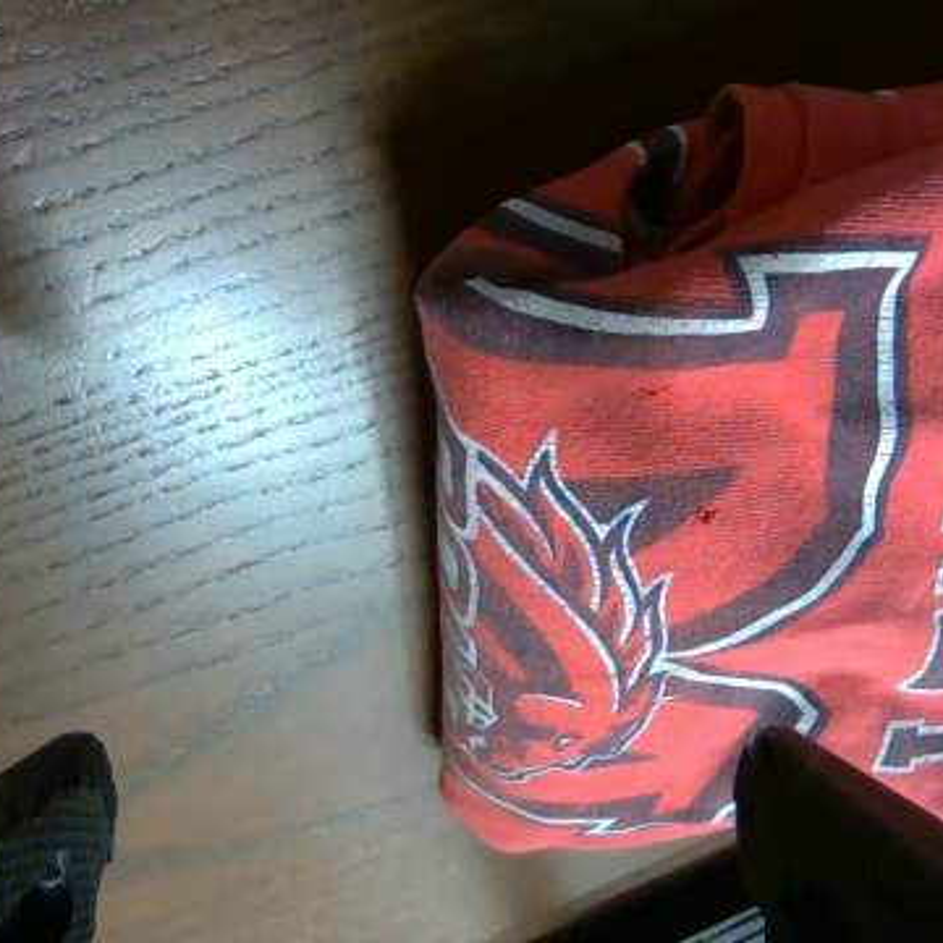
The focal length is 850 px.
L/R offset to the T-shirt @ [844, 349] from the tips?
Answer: right 0.055m
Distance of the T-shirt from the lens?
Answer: 0.111m
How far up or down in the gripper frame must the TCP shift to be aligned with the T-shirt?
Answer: up 0.038m
